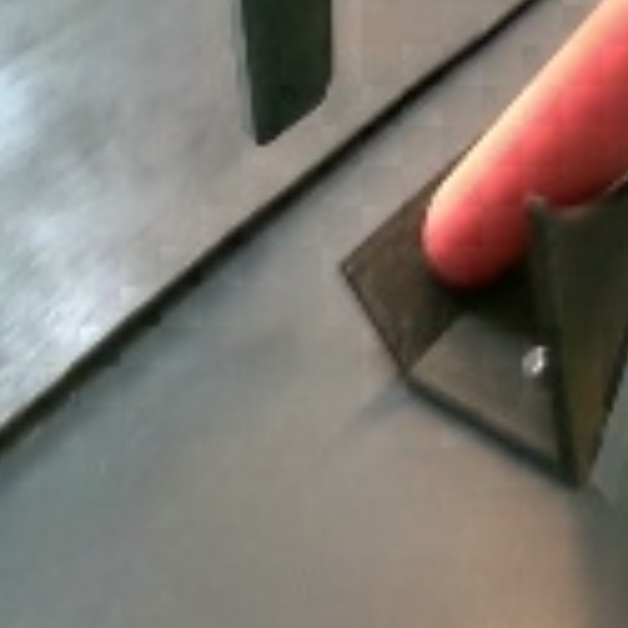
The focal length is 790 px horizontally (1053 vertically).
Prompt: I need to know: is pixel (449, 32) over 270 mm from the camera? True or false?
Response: True

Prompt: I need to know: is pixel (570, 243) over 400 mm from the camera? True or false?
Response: False

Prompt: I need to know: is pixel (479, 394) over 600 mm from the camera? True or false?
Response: False

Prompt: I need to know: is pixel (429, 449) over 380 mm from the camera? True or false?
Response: False

